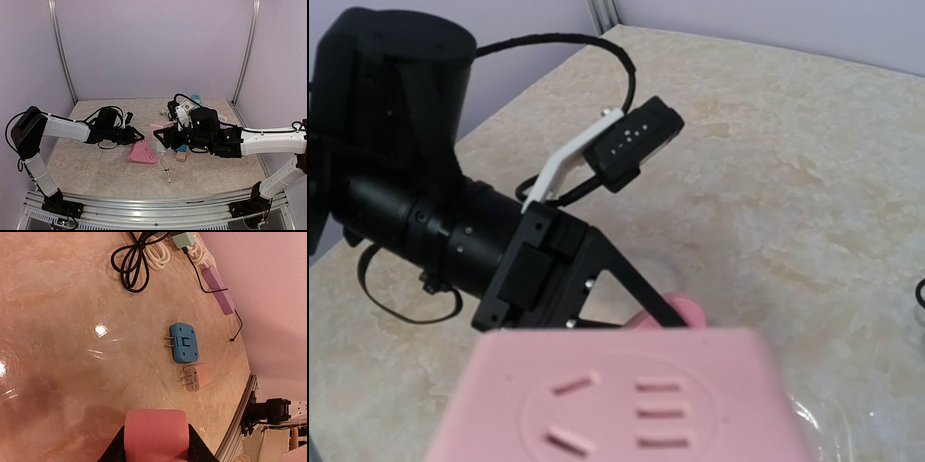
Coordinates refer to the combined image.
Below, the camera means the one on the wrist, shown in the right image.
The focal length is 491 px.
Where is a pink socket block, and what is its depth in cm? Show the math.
Location: (617, 395)
Edges: (454, 393), (786, 393)
Apparent size = 786 - 454 = 332 px
Actual size ≈ 5.4 cm
Depth = focal length · actual size / apparent size = 491 · 5.4 / 332 = 8.0 cm
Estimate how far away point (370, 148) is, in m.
0.21
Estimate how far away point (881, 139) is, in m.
0.45
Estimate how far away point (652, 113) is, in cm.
24.7
